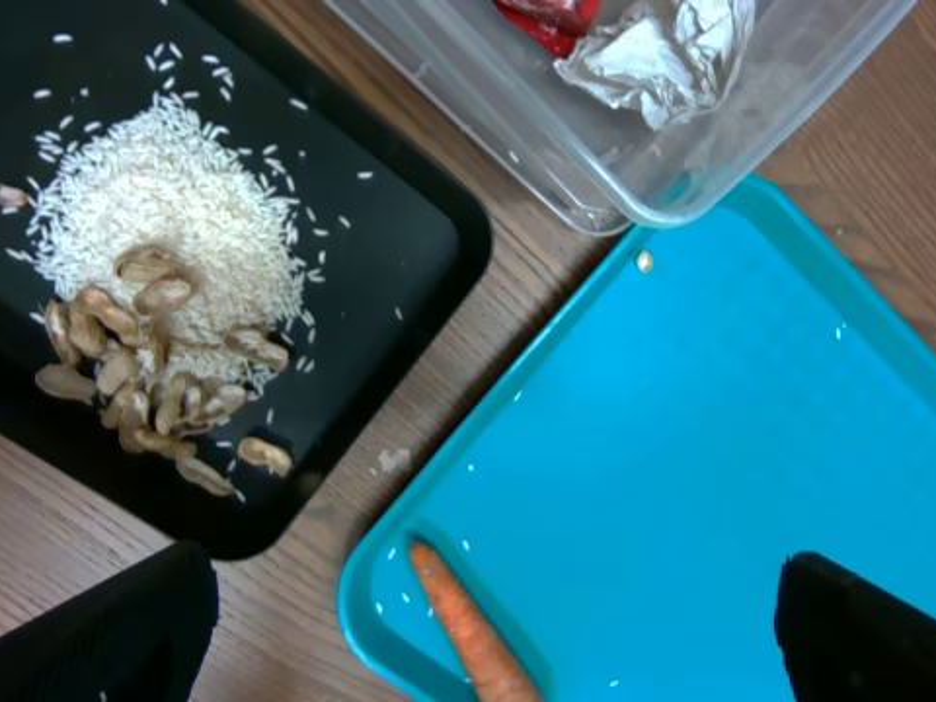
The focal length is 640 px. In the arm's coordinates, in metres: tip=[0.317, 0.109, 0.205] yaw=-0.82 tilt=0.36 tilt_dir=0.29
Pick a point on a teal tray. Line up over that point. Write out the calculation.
Teal tray: at (724, 426)
Going straight down, the gripper lands at: (422, 365)
Error right in the image: about 0.155 m
Error up in the image: about -0.032 m
Image right, in the arm's axes = (cos(yaw), sin(yaw)) = (cos(-0.82), sin(-0.82)) = (0.682, -0.731)
Image up, in the arm's axes = (-sin(yaw), cos(yaw)) = (0.731, 0.682)
Move = error right * image right + error up * image up = 0.155 * (0.682, -0.731) + (-0.032) * (0.731, 0.682) = (0.082, -0.135) m
New position = tip + move = (0.317, 0.109) + (0.082, -0.135) = (0.399, -0.026) m
Length of the move = sqrt(0.082^2 + (-0.135)^2) = 0.158 m
Lined up before moving (within 0.02 m)? 0.158 >= 0.02, so no
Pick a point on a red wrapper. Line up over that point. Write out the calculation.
Red wrapper: at (556, 39)
Going straight down, the gripper lands at: (422, 365)
Error right in the image: about 0.057 m
Error up in the image: about 0.146 m
Image right, in the arm's axes = (cos(yaw), sin(yaw)) = (cos(-0.82), sin(-0.82)) = (0.682, -0.731)
Image up, in the arm's axes = (-sin(yaw), cos(yaw)) = (0.731, 0.682)
Move = error right * image right + error up * image up = 0.057 * (0.682, -0.731) + 0.146 * (0.731, 0.682) = (0.146, 0.058) m
New position = tip + move = (0.317, 0.109) + (0.146, 0.058) = (0.463, 0.167) m
Length of the move = sqrt(0.146^2 + 0.058^2) = 0.157 m
Lined up before moving (within 0.02 m)? 0.157 >= 0.02, so no
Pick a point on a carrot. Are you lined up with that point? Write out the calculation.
Carrot: at (494, 665)
Going straight down, the gripper lands at: (422, 365)
Error right in the image: about 0.033 m
Error up in the image: about -0.144 m
Image right, in the arm's axes = (cos(yaw), sin(yaw)) = (cos(-0.82), sin(-0.82)) = (0.682, -0.731)
Image up, in the arm's axes = (-sin(yaw), cos(yaw)) = (0.731, 0.682)
Move = error right * image right + error up * image up = 0.033 * (0.682, -0.731) + (-0.144) * (0.731, 0.682) = (-0.083, -0.122) m
New position = tip + move = (0.317, 0.109) + (-0.083, -0.122) = (0.234, -0.013) m
Length of the move = sqrt((-0.083)^2 + (-0.122)^2) = 0.148 m
Lined up (within 0.02 m)? 0.148 >= 0.02, so no
